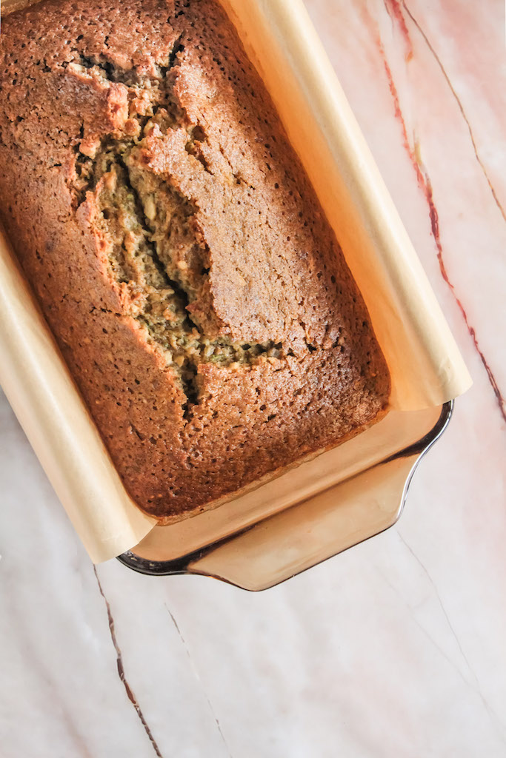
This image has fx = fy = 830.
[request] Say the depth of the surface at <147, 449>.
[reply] Approximately 31.8 cm.
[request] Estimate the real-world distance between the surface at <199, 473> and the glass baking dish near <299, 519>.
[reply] 4.2 cm or so.
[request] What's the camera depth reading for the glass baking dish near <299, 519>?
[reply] Roughly 31.5 cm.
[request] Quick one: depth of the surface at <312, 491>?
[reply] Its depth is about 32.4 cm.
